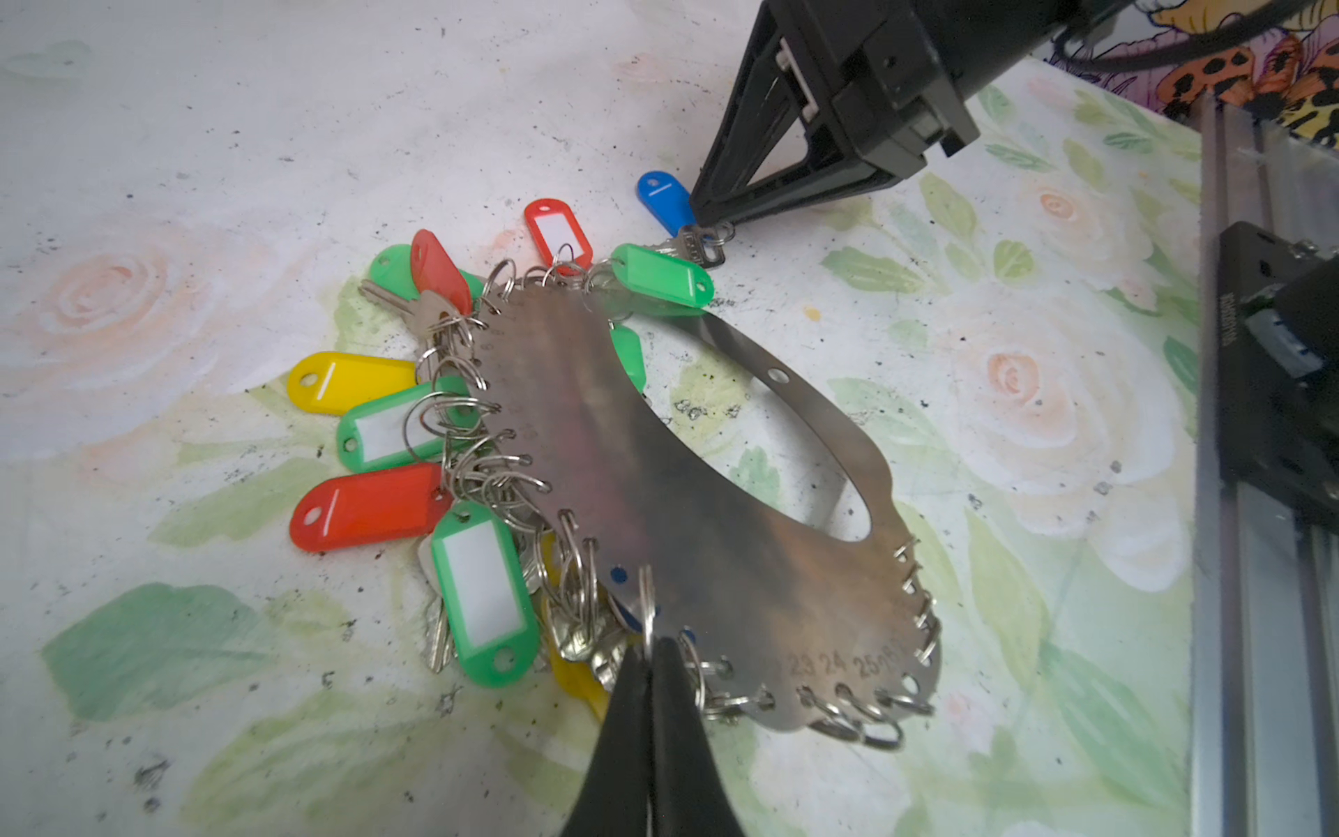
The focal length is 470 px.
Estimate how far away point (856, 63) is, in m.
0.153
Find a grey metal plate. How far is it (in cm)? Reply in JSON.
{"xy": [792, 600], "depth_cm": 12.2}
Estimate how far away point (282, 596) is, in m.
0.134
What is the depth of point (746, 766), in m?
0.129
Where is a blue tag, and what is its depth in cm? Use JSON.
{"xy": [662, 193], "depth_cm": 23.3}
